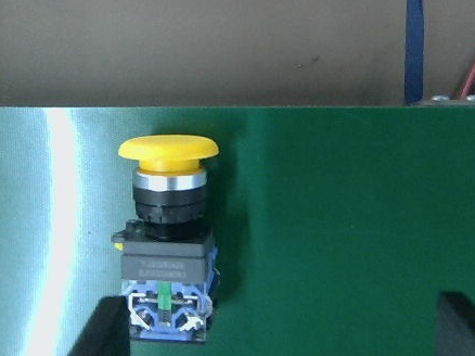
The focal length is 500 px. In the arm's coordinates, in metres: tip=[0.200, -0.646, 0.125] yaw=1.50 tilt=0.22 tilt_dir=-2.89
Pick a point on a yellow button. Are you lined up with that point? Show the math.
Yellow button: pixel (168, 155)
Spot straight below the gripper: (279, 268)
Error right in the image ≈ -0.045 m
Error up in the image ≈ 0.050 m
Image right, in the arm's axes = (cos(yaw), sin(yaw)) = (cos(1.50), sin(1.50)) = (0.071, 0.997)
Image up, in the arm's axes = (-sin(yaw), cos(yaw)) = (-0.997, 0.071)
Move = error right × image right + error up × image up = -0.045 × (0.071, 0.997) + 0.050 × (-0.997, 0.071) = (-0.053, -0.041) m
Goal = tip + move = (0.200, -0.646) + (-0.053, -0.041) = (0.147, -0.687) m
Length of the move = √((-0.053)² + (-0.041)²) = 0.067 m
Lined up (within 0.02 m)? 0.067 ≥ 0.02, so no
